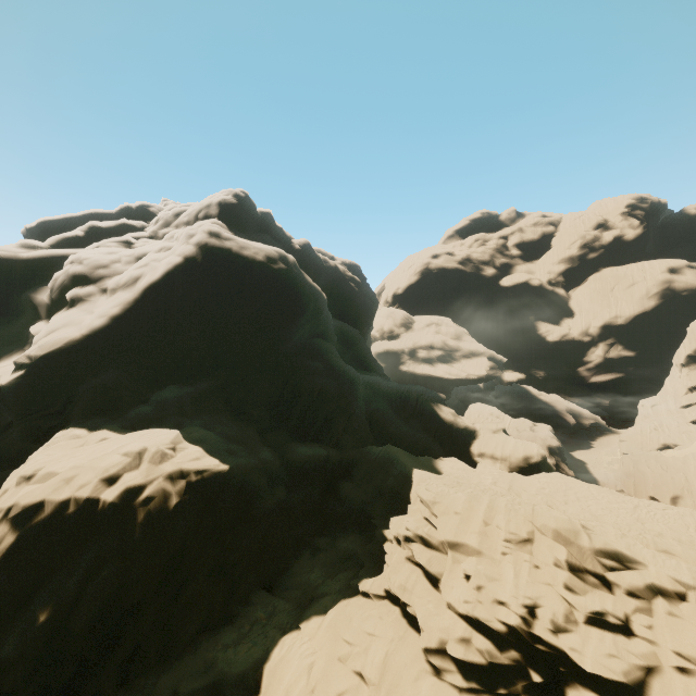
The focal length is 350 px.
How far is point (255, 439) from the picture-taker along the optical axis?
22.0 meters

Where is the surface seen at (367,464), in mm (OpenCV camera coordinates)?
(1307, 8026, 23891)

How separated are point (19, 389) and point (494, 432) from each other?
3899 cm

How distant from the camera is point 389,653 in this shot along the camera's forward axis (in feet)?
37.3

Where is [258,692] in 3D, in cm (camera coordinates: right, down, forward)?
(-289, 1108, 1120)

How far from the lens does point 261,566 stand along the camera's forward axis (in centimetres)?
1683

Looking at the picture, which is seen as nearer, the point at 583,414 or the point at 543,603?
the point at 543,603

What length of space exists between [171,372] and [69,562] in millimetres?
14010

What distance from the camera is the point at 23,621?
1111cm

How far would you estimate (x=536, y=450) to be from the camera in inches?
1292

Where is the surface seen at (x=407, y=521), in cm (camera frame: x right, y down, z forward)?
(260, 762, 1528)

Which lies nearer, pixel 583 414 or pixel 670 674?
pixel 670 674

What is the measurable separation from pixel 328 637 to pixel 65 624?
8555mm

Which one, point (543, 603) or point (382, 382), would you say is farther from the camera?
point (382, 382)

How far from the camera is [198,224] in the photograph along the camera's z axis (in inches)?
1278

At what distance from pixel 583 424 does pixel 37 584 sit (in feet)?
270

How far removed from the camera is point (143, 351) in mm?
23844

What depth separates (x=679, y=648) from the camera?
10.1 m

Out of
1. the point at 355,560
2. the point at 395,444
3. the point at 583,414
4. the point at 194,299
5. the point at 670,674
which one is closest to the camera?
the point at 670,674

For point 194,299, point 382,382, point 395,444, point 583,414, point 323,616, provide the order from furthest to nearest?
1. point 583,414
2. point 382,382
3. point 395,444
4. point 194,299
5. point 323,616

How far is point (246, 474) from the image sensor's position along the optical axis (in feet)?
57.5

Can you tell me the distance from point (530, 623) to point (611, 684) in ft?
7.04

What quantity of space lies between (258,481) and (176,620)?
624 cm
